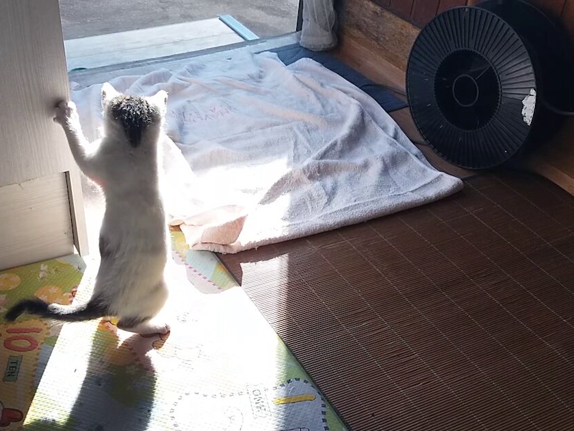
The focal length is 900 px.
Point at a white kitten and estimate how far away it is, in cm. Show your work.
Location: (123, 213)
Edge pixels: (118, 325), (126, 96)
Size in the image = sqrt((126 - 118)^2 + (325 - 96)^2) = 229 px
Actual size ≈ 34.3 cm
Distance = focal length * actual size / size in the image = 900 * 34.3 / 229 = 134.8 cm
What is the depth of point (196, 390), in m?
1.361
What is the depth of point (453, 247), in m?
1.621
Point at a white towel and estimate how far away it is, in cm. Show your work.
Location: (274, 150)
Edge pixels: (80, 116), (461, 184)
Size in the image = sqrt((461 - 80)^2 + (184 - 116)^2) = 387 px
Actual size ≈ 78.2 cm
Distance = focal length * actual size / size in the image = 900 * 78.2 / 387 = 181.9 cm
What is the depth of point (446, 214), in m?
1.708
